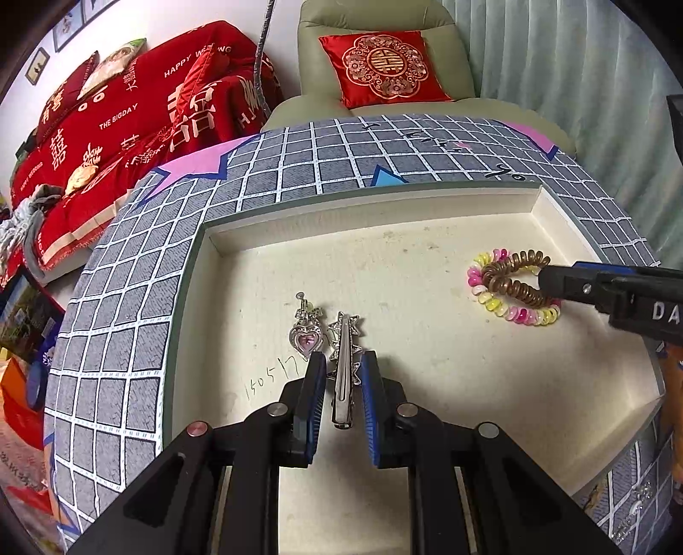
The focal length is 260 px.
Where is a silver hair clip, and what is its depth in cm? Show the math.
Position in the image: (307, 334)
Endpoints: (293, 326), (320, 326)
Apparent size = 320 - 293 = 27 px
Physical size: about 1.5 cm
Depth = focal length * physical size / apparent size = 260 * 1.5 / 27 = 14.4 cm
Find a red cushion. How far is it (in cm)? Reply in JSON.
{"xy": [380, 68], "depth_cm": 66.6}
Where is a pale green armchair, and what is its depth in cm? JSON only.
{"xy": [321, 95], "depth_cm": 69.1}
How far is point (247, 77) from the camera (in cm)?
68.6
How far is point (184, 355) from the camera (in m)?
0.119
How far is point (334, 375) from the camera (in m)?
0.124
